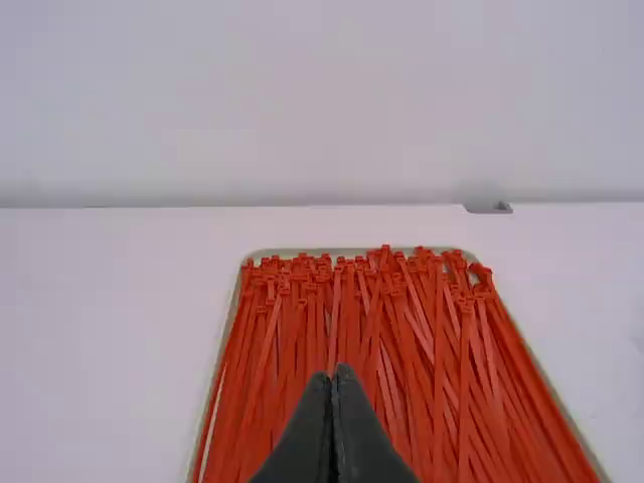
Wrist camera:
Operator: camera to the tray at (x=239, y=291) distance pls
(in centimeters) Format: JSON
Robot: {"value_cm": 39.4}
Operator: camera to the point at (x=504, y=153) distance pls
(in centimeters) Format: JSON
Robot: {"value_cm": 56.0}
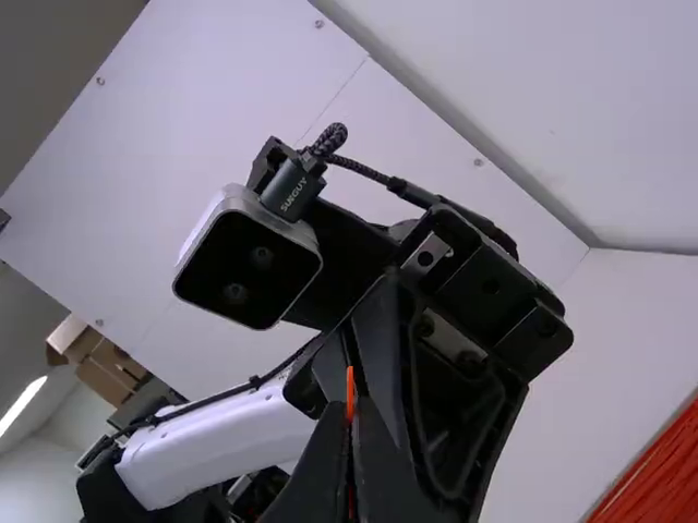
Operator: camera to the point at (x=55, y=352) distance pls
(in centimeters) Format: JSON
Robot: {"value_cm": 294.1}
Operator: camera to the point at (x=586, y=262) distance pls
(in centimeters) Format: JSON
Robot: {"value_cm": 87.9}
